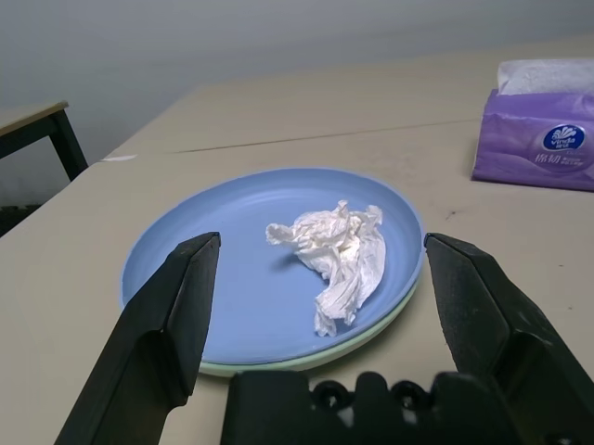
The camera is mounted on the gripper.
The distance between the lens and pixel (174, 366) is 3.2 inches.
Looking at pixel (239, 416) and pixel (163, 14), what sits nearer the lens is pixel (239, 416).
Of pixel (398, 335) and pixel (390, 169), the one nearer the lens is pixel (398, 335).
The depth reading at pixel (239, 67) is 57.1 inches.
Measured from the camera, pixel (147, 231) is 10.6 inches away.
